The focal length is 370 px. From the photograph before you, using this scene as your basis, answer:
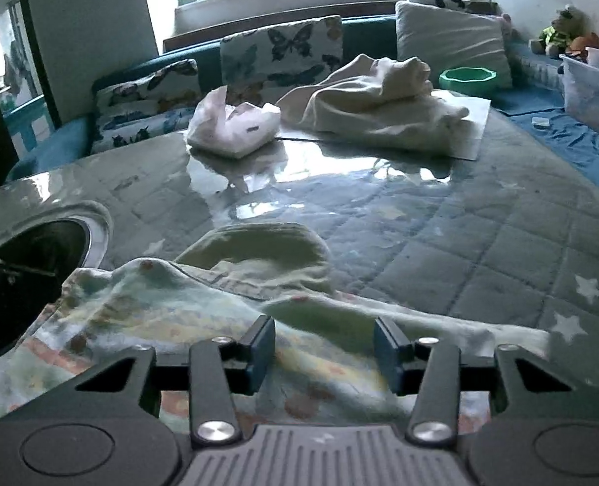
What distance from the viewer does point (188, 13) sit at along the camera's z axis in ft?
7.020

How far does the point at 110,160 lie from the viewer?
52.5cm

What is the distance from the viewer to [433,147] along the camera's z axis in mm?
342

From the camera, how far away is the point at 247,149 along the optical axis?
1.348 ft

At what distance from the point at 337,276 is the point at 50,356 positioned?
197 millimetres

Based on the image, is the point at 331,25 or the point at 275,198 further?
the point at 331,25

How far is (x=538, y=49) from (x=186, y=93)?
70.75 inches

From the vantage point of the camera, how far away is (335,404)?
0.144 m

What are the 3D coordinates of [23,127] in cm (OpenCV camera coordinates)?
(-267.0, -107.6, 265.1)

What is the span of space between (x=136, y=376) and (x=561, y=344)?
0.197 metres

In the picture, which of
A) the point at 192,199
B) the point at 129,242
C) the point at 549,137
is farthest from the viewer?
the point at 549,137

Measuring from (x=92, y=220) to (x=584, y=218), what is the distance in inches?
19.08

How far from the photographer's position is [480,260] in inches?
8.62

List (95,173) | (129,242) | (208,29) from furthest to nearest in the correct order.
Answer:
1. (208,29)
2. (95,173)
3. (129,242)

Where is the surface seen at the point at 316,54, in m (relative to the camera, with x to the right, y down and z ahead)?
(0.069, -0.914, 1.615)

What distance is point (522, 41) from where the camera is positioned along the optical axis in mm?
1576

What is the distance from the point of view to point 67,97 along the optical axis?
6.021ft

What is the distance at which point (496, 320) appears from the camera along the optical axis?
179 mm

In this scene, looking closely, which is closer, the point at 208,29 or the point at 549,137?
the point at 549,137

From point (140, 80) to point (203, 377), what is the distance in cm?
197.4

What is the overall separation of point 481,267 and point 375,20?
184.2 cm

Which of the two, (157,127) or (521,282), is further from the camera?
(157,127)

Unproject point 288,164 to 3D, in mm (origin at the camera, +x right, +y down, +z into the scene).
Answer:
(-12, -82, 377)
